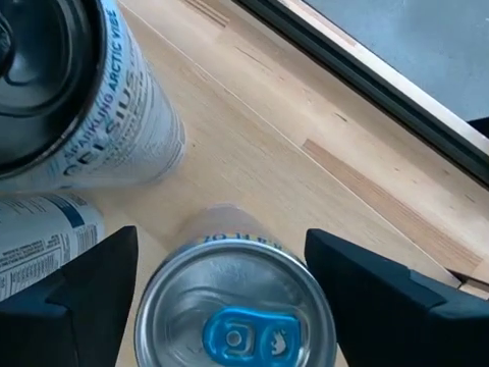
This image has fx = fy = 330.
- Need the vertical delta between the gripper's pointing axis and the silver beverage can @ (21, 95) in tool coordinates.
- up by 1.9 in
